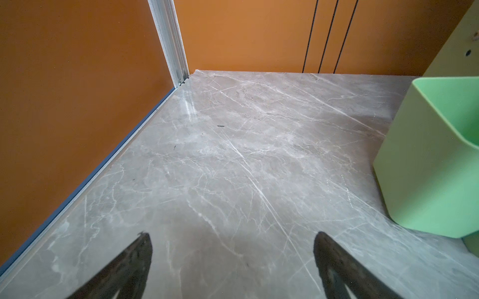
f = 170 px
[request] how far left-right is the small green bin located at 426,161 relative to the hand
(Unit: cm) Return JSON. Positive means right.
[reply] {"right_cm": 14.0}
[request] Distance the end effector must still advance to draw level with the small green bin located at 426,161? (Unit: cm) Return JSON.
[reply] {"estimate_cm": 4.2}
